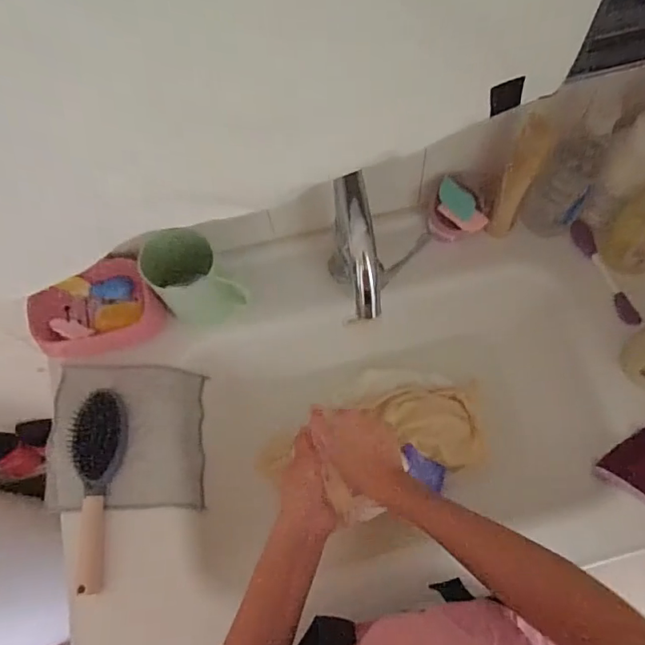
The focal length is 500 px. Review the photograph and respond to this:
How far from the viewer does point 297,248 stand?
68.7cm

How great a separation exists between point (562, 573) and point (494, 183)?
1.489 ft

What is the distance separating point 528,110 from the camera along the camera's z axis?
56.9 cm

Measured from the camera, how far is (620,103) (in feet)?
1.712

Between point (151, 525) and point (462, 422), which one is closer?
point (151, 525)

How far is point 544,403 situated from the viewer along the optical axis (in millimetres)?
644

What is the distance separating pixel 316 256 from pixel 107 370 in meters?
0.303

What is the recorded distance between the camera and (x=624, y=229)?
0.612 m

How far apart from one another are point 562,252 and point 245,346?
0.454 metres

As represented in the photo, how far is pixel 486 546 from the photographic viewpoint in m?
0.393

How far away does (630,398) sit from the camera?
0.574 meters

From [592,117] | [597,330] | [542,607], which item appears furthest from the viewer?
[597,330]

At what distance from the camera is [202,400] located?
65.9cm

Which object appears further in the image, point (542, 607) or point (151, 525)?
point (151, 525)

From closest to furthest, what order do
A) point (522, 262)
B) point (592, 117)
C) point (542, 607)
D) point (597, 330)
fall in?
1. point (542, 607)
2. point (592, 117)
3. point (597, 330)
4. point (522, 262)

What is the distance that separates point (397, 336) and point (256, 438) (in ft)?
0.815

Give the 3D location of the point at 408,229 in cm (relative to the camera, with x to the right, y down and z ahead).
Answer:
(12.2, -12.1, 70.0)

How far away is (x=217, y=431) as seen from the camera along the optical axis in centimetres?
66.1

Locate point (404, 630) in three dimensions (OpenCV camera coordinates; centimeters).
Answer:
(6.4, 24.1, 35.0)

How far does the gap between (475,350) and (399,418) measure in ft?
0.550

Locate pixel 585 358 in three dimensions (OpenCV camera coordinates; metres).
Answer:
(0.350, 0.050, 0.627)

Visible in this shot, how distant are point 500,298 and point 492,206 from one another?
6.05 inches

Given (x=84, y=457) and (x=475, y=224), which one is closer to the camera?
(x=84, y=457)
